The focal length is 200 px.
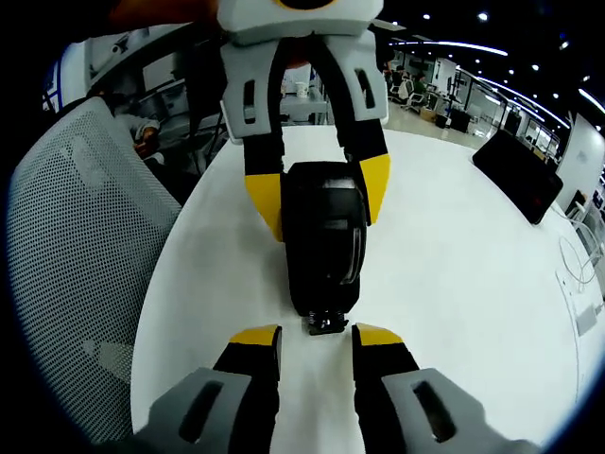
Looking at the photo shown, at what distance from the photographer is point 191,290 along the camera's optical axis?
0.143 meters

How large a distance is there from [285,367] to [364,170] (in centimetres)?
13.3

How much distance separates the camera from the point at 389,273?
6.21 inches

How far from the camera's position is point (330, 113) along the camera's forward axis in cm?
80.3

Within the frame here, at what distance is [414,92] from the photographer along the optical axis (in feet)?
11.008

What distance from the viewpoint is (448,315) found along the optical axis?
5.02 inches

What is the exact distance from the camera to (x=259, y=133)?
0.322 ft

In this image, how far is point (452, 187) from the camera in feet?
0.842

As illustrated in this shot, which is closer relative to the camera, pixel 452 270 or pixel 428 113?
pixel 452 270

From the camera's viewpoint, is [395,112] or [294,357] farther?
[395,112]

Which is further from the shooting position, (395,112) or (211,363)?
(395,112)

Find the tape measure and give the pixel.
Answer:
(326, 232)

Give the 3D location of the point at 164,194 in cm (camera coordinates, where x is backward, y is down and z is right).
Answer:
(-20.3, -4.8, -18.5)

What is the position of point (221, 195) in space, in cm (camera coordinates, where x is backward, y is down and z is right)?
(-23.0, -4.6, -11.0)

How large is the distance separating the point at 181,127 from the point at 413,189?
3.572 ft

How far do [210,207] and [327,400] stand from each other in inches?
8.74

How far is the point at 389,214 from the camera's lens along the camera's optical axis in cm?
20.8

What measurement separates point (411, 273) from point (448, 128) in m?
4.953
